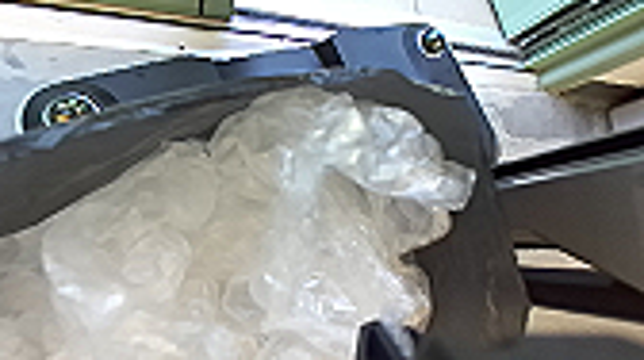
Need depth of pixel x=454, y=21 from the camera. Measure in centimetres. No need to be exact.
108 cm.
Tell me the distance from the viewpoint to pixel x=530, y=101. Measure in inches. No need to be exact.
46 in.
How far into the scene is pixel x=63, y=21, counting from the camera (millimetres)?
638 mm.
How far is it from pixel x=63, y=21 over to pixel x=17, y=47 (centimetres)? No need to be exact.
9 cm.
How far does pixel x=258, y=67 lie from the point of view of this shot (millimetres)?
542 mm.
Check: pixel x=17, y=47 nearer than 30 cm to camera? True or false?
False.
